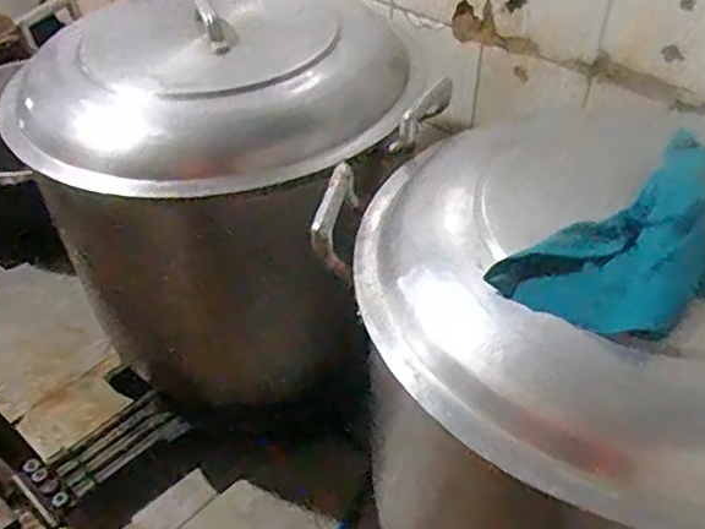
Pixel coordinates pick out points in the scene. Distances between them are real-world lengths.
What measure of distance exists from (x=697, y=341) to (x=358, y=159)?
446 mm

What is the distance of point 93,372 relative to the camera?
1.35 metres

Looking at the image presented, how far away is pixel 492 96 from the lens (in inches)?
46.48

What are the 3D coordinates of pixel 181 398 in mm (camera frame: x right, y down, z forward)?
(-291, 228, 1208)

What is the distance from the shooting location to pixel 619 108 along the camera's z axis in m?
1.04

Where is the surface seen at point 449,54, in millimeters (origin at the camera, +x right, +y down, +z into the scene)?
(167, -360, 1208)

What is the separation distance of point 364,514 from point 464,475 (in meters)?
0.18

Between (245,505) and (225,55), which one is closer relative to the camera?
(225,55)

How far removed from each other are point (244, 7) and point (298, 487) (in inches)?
30.48

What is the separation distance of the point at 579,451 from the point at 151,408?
0.82 metres

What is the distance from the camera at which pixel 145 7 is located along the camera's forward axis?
3.484 ft

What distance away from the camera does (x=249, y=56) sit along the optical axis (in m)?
0.94

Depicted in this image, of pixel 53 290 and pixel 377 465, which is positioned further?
pixel 53 290

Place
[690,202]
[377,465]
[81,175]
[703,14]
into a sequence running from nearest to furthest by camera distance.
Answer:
[690,202] < [81,175] < [703,14] < [377,465]

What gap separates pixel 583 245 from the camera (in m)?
0.60

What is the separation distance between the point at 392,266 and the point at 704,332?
276 millimetres

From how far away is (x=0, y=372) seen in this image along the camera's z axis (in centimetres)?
141.1

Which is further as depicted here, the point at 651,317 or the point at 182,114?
the point at 182,114

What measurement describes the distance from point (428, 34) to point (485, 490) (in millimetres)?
755

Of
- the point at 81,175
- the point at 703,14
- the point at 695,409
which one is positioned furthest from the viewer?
the point at 703,14

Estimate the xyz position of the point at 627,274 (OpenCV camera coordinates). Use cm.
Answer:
(22.8, 0.9, 58.2)

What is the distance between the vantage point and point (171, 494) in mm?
1174

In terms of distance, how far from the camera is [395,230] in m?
0.71
